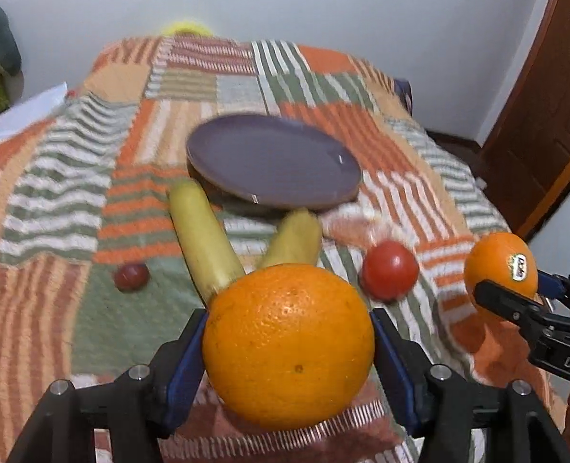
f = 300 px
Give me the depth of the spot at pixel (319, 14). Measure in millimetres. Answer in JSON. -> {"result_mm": 1106}
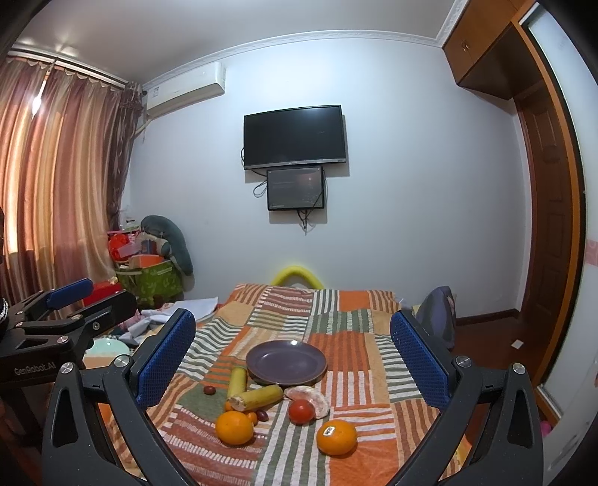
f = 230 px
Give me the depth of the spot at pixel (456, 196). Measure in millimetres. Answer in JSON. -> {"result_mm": 1368}
